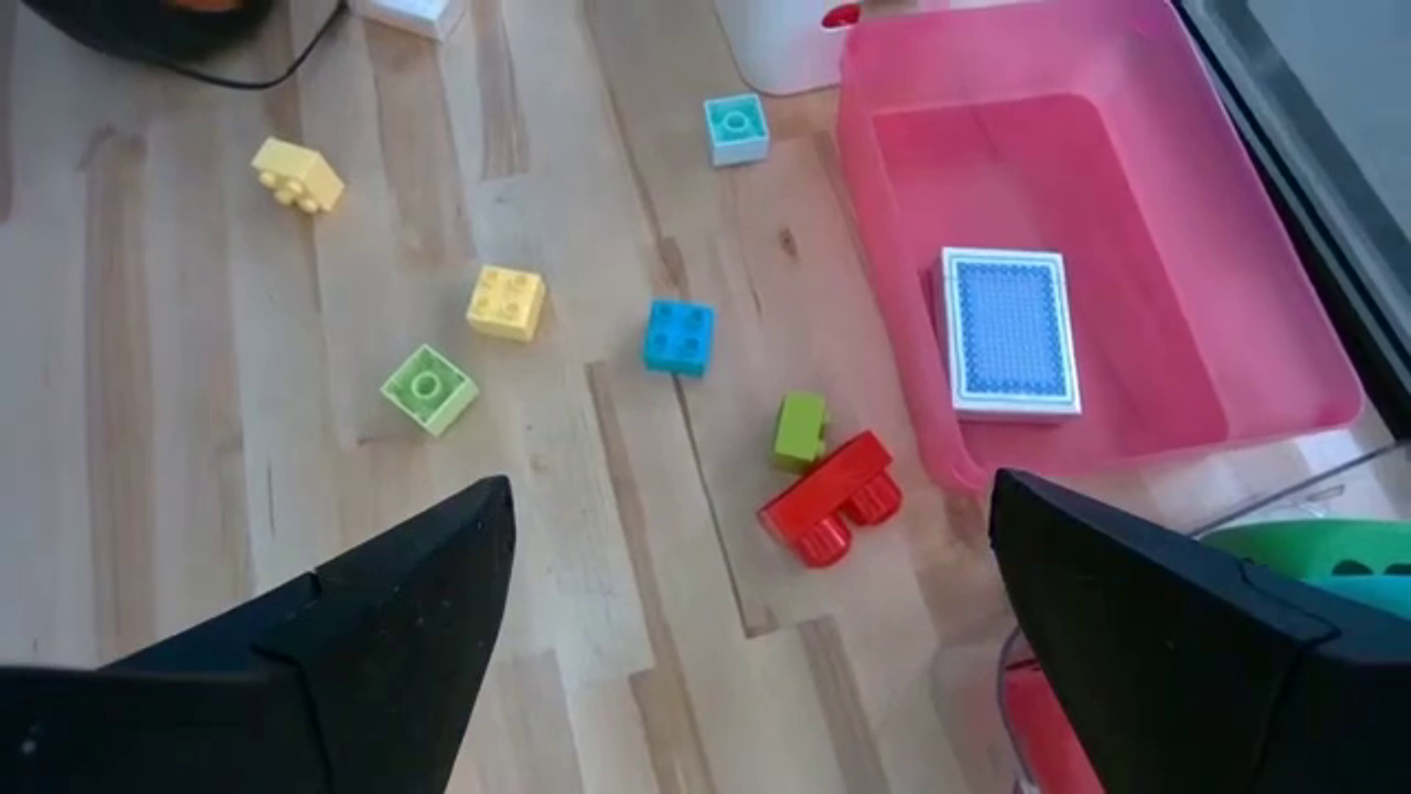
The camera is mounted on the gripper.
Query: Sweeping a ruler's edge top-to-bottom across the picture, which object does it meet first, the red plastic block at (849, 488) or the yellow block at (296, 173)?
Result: the yellow block
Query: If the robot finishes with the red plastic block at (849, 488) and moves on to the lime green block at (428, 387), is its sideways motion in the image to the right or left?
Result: left
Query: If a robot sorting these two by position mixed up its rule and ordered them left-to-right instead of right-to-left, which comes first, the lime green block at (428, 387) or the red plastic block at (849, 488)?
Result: the lime green block
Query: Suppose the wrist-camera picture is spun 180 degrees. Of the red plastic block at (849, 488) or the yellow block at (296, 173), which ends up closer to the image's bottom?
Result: the yellow block
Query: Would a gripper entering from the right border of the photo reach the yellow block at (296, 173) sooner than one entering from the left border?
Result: no
